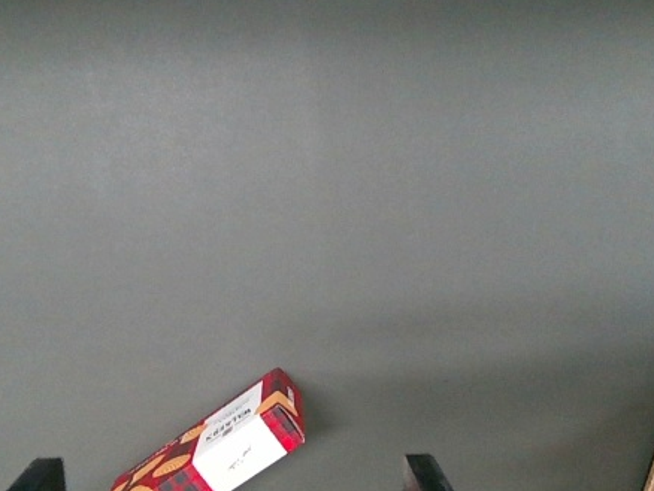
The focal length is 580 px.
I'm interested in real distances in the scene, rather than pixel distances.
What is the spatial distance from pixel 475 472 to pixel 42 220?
49.5 cm

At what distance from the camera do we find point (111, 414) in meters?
0.554

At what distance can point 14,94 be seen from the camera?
1.698ft

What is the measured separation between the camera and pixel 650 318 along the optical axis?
1.931 feet

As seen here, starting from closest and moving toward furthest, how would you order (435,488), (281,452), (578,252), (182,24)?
(435,488)
(281,452)
(182,24)
(578,252)

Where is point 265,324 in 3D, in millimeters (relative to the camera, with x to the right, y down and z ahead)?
(-61, 77, 556)

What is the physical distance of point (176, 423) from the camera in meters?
0.567

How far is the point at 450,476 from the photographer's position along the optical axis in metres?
0.612

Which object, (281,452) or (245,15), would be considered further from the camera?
(245,15)

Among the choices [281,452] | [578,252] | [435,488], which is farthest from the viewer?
[578,252]

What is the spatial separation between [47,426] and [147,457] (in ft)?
0.350

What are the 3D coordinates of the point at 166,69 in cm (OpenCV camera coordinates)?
(-14.7, -16.1, 52.6)

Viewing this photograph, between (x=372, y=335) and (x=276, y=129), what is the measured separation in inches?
8.51

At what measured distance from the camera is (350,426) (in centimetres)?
57.3

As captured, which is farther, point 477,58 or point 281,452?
point 477,58

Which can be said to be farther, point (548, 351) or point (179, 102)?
point (548, 351)

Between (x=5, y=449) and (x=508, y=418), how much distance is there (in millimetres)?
509

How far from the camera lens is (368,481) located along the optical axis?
0.581 metres

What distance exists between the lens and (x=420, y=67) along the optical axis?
54.5 centimetres

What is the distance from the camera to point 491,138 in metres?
0.557

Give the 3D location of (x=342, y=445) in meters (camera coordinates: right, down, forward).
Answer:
(0.015, 0.200, 0.574)

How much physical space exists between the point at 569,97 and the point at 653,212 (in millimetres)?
137

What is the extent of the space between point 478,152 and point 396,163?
77 millimetres
